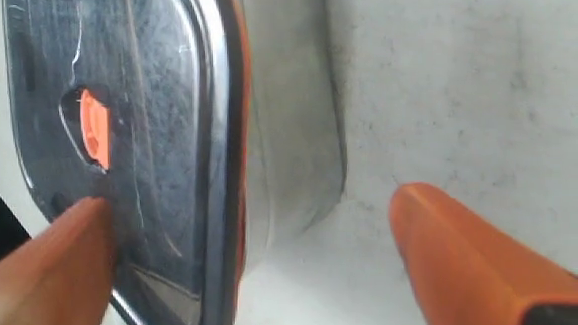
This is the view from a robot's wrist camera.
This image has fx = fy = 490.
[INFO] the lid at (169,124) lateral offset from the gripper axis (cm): left by 2.6
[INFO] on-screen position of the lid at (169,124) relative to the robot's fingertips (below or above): above
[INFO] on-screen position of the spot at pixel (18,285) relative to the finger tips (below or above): below
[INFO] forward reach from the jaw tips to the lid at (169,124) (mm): 32
